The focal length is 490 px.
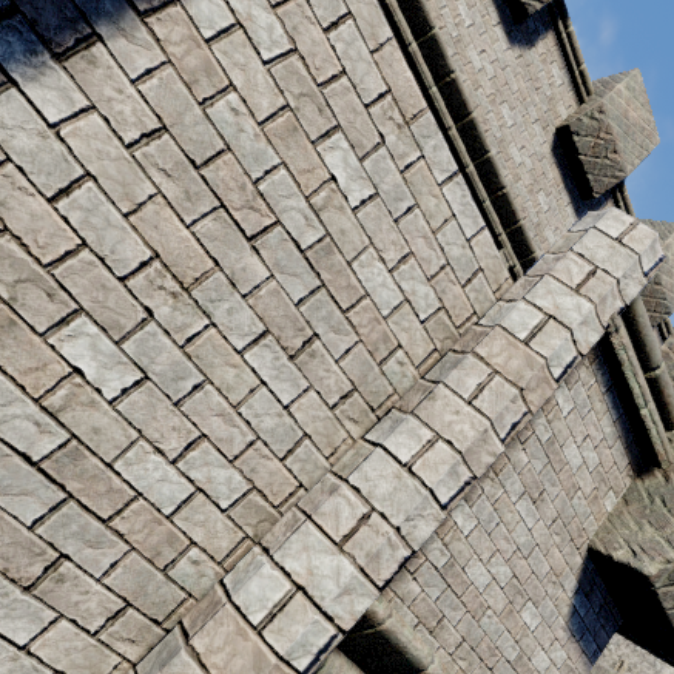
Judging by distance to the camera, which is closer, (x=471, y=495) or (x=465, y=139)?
(x=471, y=495)

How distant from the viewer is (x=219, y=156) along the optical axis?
7.75 feet

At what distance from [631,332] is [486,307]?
1024 mm

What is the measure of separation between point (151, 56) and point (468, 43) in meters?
6.68

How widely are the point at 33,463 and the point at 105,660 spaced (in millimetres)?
986

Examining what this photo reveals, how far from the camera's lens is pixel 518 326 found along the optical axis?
8.95 feet

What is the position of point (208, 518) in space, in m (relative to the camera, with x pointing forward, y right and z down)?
(2.39, -0.62, 0.90)

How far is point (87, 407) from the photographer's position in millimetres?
2150

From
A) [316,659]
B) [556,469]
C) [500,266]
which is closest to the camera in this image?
[316,659]

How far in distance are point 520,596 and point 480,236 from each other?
2.24m

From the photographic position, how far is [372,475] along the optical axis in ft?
7.72

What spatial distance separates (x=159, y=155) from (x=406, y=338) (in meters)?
1.52

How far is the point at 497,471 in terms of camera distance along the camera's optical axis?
264cm

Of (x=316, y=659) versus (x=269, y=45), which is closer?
(x=316, y=659)

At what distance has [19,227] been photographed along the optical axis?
80.3 inches

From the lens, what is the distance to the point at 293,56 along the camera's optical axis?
8.20 ft

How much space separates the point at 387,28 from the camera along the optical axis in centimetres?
272

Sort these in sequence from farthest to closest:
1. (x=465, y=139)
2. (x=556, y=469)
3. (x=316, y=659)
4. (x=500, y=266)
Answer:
(x=465, y=139), (x=500, y=266), (x=556, y=469), (x=316, y=659)

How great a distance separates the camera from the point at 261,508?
2.50 m

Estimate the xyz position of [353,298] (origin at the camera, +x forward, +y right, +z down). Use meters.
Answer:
(2.69, 0.10, -0.20)

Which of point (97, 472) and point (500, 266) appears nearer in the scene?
point (97, 472)

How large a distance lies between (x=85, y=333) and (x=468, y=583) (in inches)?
90.8

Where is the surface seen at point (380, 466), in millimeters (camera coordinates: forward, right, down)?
(2373, 219, 646)
